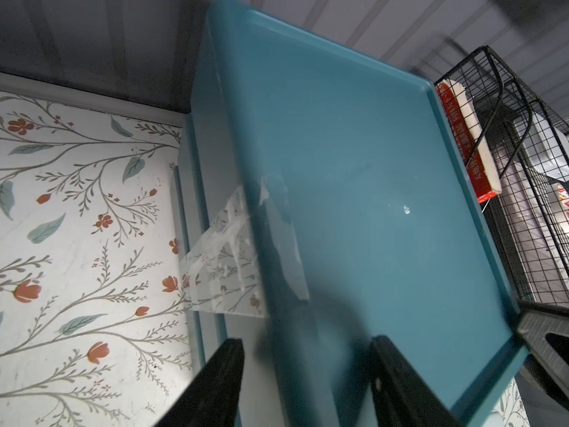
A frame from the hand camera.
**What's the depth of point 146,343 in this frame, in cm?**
23.3 centimetres

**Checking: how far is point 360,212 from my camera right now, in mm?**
114 millimetres

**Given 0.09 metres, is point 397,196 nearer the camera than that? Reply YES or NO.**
NO

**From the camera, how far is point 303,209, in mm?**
99 millimetres

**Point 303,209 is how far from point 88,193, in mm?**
246 millimetres

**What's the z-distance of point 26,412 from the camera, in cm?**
19.2 centimetres

